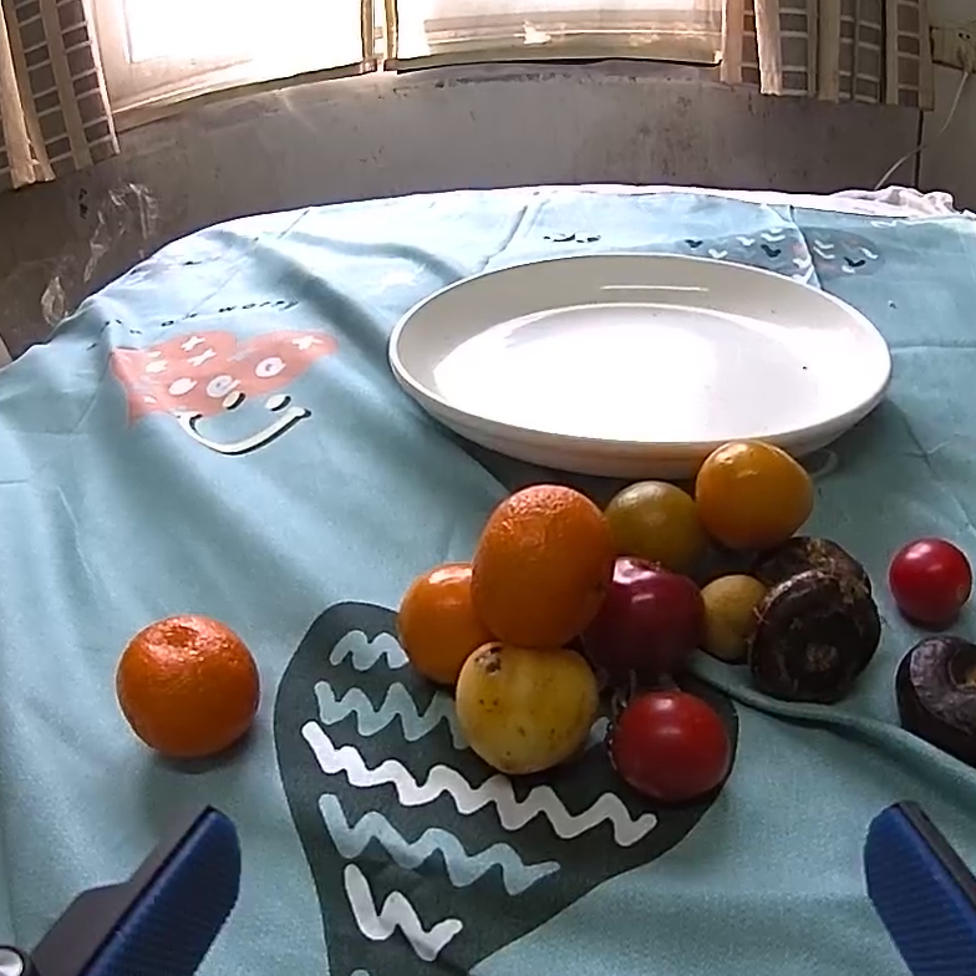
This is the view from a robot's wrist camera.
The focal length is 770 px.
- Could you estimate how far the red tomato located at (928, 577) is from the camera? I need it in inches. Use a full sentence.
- In camera coordinates, the red tomato located at (928, 577) has a depth of 9.7 inches.
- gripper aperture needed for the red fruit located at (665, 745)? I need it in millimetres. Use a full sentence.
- The estimated width of the red fruit located at (665, 745) is 33 millimetres.
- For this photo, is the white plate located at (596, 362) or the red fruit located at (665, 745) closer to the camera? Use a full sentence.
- From the camera's viewpoint, the closer of the white plate located at (596, 362) and the red fruit located at (665, 745) is the red fruit.
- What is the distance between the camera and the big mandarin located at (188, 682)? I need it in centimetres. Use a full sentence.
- In camera coordinates, the big mandarin located at (188, 682) has a depth of 20.7 centimetres.
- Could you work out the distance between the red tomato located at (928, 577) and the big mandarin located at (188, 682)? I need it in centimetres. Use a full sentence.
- A string stretched from the red tomato located at (928, 577) to the big mandarin located at (188, 682) would measure 24.4 centimetres.
